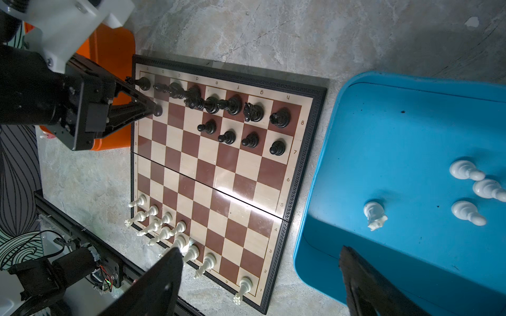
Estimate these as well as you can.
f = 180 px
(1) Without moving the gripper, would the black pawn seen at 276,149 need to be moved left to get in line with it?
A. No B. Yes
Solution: B
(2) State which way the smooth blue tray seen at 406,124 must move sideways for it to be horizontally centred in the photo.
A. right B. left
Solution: B
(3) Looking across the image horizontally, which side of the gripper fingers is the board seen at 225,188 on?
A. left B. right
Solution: A
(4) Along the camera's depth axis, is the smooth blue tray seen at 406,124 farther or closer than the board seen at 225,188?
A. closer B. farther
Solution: A
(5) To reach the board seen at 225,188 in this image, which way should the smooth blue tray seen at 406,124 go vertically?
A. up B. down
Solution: B
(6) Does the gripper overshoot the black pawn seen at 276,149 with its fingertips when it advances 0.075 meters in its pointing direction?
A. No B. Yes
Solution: A
